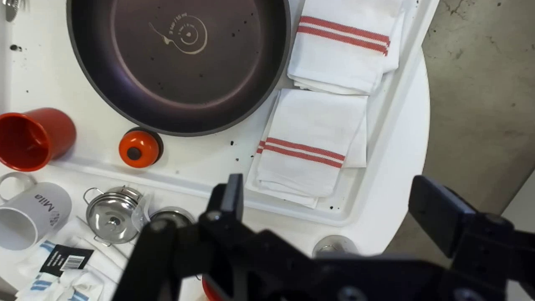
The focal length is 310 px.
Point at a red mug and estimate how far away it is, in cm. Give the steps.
Position in the image: (52, 133)
Edge pixels: (38, 108), (38, 169)
Size in the image = 169 - 108 = 61 px
Real size ≈ 9.7 cm
Depth = focal length × real size / size in the image = 310 × 9.7 / 61 = 49.3 cm
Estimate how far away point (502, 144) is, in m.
1.355
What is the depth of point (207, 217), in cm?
11.5
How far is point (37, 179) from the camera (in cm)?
56.1
